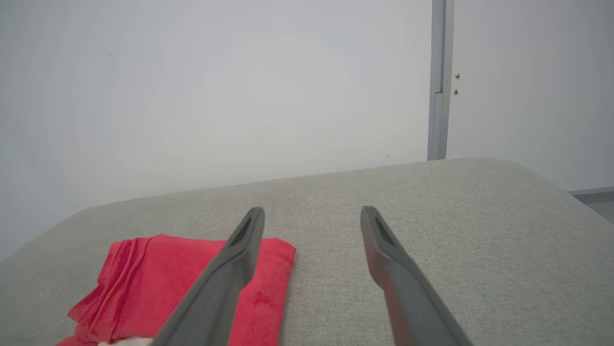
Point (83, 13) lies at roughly 54.1 cm from the camera.
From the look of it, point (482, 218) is 28.8 cm from the camera.
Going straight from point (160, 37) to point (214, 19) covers 14.4 cm.
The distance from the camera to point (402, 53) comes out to 54.8 cm.
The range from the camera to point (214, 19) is 54.0 cm.
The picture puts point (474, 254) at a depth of 24.5 cm.
